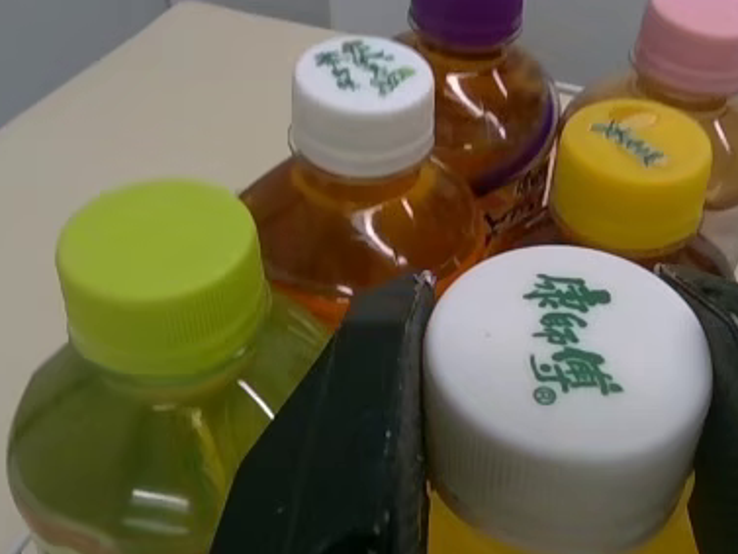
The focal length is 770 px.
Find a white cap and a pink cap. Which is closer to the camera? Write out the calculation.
White cap: pixel (564, 359), depth ~ 8.0 cm
Pink cap: pixel (699, 40), depth ~ 18.7 cm
Compare the depths: 8.0 < 18.7
Closer to the camera: white cap
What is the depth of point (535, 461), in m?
0.073
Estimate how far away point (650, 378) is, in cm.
7.9
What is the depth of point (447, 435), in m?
0.078
